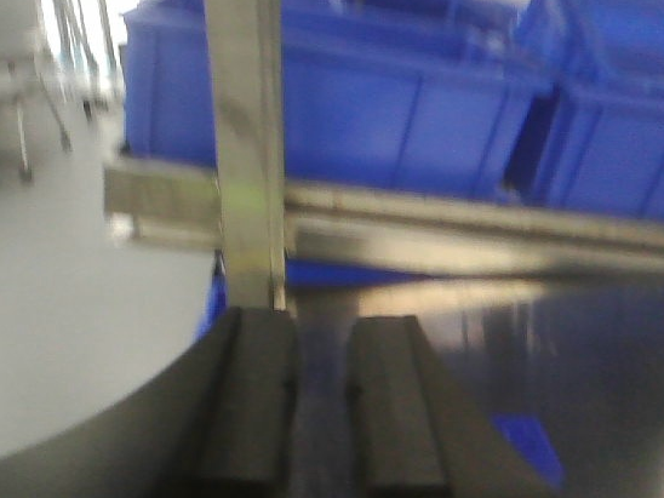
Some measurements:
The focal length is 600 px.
pixel (202, 412) distance from viewpoint: 8.4 centimeters
pixel (223, 10) camera distance: 49.7 centimeters
additional distance pixel (114, 295) beyond pixel (384, 328): 172.1 centimeters
spatial distance pixel (114, 295) to pixel (524, 339): 151.3 centimeters
spatial distance pixel (223, 10) to pixel (382, 90): 21.2 centimeters
depth of pixel (524, 339): 58.3 centimeters
